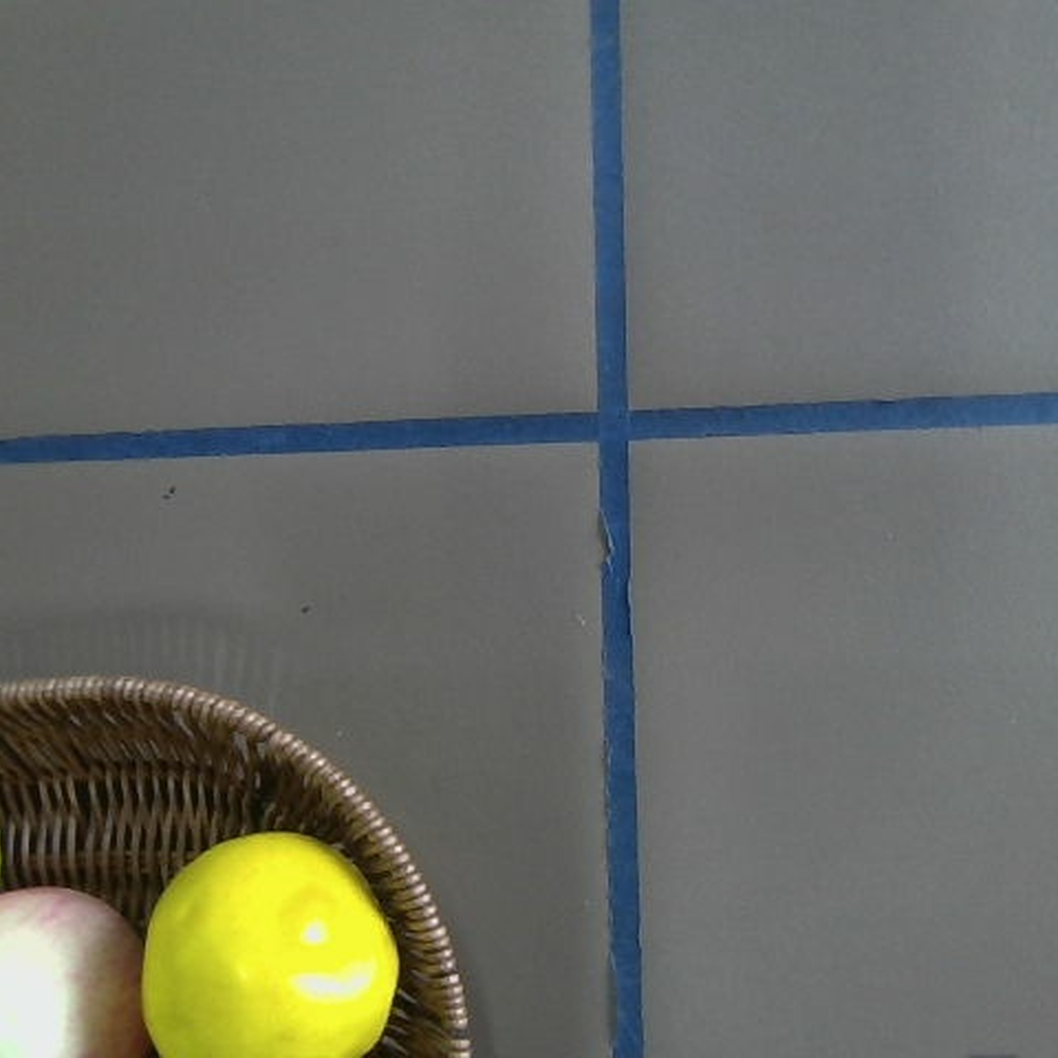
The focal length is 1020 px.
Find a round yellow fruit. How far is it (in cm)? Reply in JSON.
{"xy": [270, 946], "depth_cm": 28.3}
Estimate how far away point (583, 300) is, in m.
0.350
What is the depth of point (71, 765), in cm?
35.3
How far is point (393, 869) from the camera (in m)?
0.309
